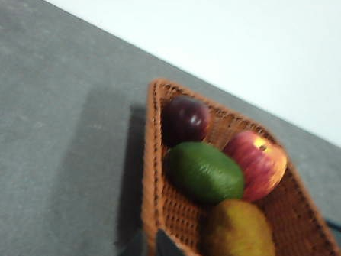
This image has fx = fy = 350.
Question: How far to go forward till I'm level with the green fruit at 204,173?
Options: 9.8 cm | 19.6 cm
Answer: 19.6 cm

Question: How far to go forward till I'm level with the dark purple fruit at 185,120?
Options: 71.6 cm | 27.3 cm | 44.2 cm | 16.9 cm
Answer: 27.3 cm

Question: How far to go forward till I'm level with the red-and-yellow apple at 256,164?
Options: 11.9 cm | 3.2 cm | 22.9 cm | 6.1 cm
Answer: 22.9 cm

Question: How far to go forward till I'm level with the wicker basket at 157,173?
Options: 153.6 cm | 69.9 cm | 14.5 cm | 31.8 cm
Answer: 14.5 cm

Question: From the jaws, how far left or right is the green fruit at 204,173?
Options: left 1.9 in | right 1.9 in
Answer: right 1.9 in

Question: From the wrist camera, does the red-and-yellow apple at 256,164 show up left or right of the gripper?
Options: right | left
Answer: right

